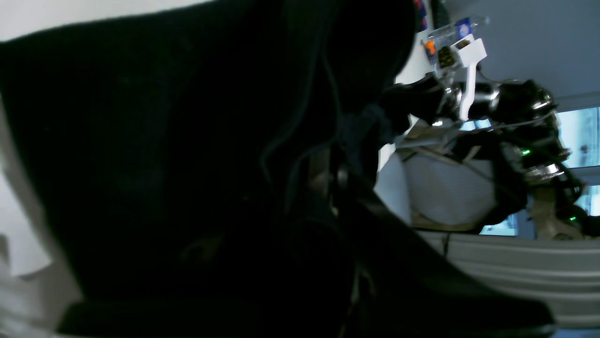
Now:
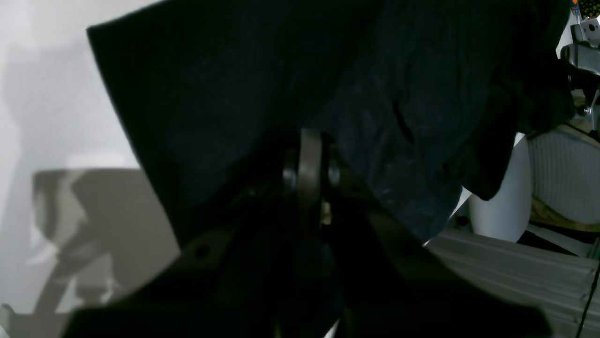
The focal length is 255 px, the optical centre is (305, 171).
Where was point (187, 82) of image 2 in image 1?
[143, 89]
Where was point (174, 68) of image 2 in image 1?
[131, 77]
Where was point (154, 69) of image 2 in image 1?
[113, 75]
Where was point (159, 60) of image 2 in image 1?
[117, 68]
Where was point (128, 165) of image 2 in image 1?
moved
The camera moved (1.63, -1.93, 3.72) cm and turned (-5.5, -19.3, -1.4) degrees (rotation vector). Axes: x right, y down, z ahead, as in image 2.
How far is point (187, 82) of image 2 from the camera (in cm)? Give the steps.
Match in image 1: (143, 89)
Lens distortion: small
Corrected for the turn = (143, 89) rotated by (5.5, 19.3, 1.4) degrees = (244, 72)
Parallax in x = 244 - 187 = 57 px
Pixels from centre = 244 - 305 = -61 px
Depth = (focal length * move right - pixels from centre * move ahead) / parallax = (255 * 1.63 - (-61) * 3.72) / 57 = (415.65 - (-226.92)) / 57 = 642.57 / 57 = 11.3 cm
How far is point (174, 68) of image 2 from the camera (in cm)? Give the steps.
Match in image 1: (131, 77)
Lens distortion: small
Corrected for the turn = (131, 77) rotated by (5.5, 19.3, 1.4) degrees = (235, 62)
Parallax in x = 235 - 174 = 61 px
Pixels from centre = 235 - 305 = -70 px
Depth = (focal length * move right - pixels from centre * move ahead) / parallax = (255 * 1.63 - (-70) * 3.72) / 61 = (415.65 - (-260.4)) / 61 = 676.05 / 61 = 11.1 cm
